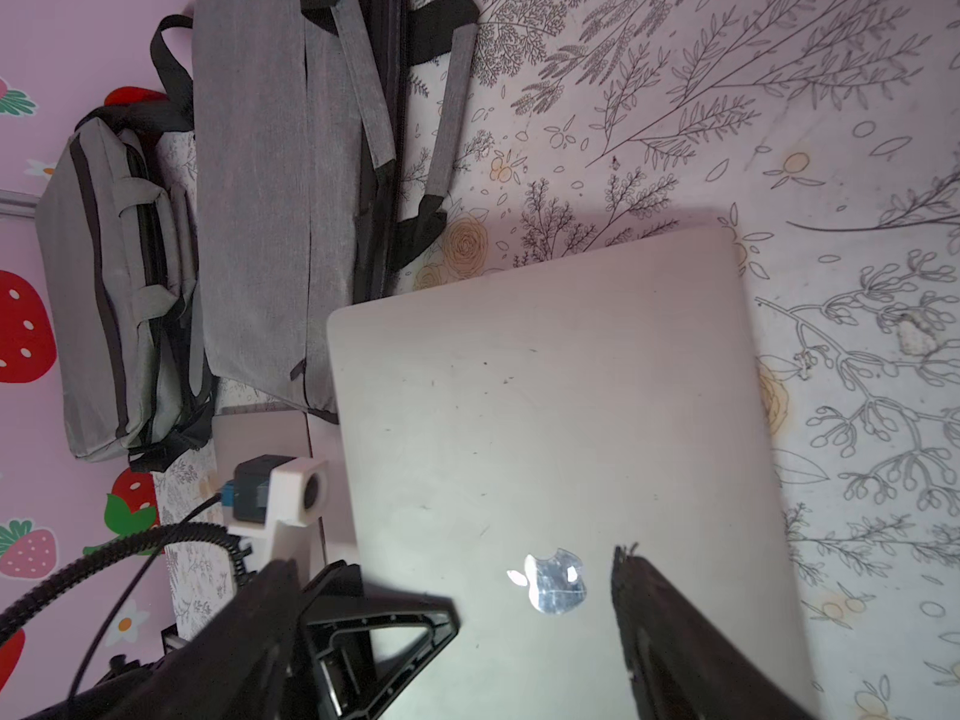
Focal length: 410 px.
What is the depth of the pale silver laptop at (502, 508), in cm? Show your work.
Actual size: about 20.8 cm
Opposite edges: (356, 531), (772, 468)
Size in pixels = sqrt((772 - 356)^2 + (531 - 468)^2) = 421 px
Depth = focal length * actual size / size in pixels = 410 * 20.8 / 421 = 20.3 cm
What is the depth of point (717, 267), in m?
0.195
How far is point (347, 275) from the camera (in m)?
0.303
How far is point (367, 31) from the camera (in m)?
0.284
